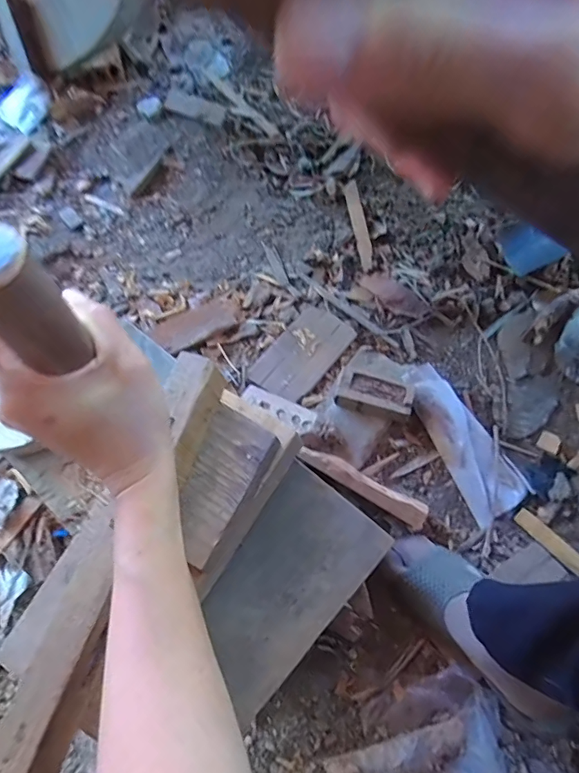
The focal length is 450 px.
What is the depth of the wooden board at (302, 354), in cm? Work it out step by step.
Edges: (337, 317), (269, 392)
True size ≈ 15.6 cm
Size in the image = √((337 - 269)² + (392 - 317)²) = 101 px
Distance = focal length · true size / size in the image = 450 · 15.6 / 101 = 69.5 cm
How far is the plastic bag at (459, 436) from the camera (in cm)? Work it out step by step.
Edges: (418, 365), (507, 513)
True size ≈ 24.5 cm
Size in the image = √((507 - 418)² + (513 - 365)²) = 173 px
Distance = focal length · true size / size in the image = 450 · 24.5 / 173 = 63.7 cm
